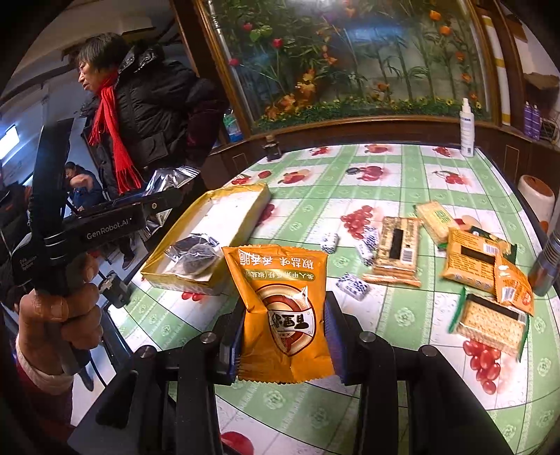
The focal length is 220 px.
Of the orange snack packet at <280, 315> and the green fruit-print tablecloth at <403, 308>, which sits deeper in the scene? the green fruit-print tablecloth
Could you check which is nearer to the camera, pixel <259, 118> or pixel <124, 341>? pixel <124, 341>
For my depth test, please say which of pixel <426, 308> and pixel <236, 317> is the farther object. pixel <426, 308>
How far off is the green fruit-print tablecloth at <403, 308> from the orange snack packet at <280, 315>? 17.2cm
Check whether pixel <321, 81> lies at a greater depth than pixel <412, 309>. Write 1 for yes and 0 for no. 1
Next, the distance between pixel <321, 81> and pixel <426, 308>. 140.2cm
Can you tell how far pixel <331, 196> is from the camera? 43.3cm
